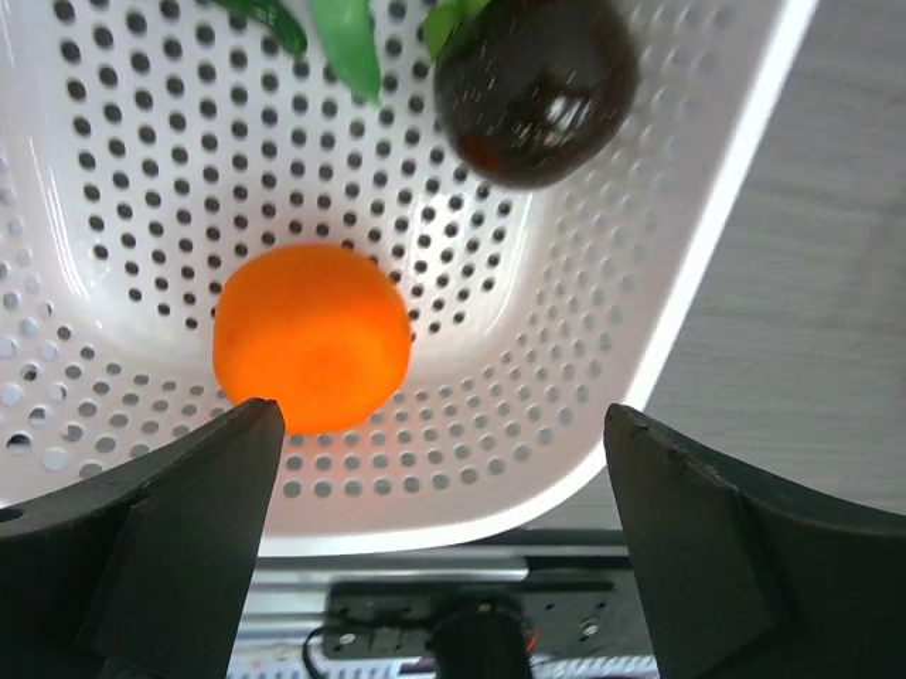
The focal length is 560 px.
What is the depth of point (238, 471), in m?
0.117
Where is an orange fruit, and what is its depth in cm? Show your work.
Location: (313, 338)
Endpoints: (214, 339), (409, 339)
Span in pixels = 409 - 214 = 195 px
Physical span ~ 6.9 cm
Depth = focal length * physical span / span in pixels = 560 * 6.9 / 195 = 19.8 cm
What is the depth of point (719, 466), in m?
0.096
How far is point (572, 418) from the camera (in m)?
0.213
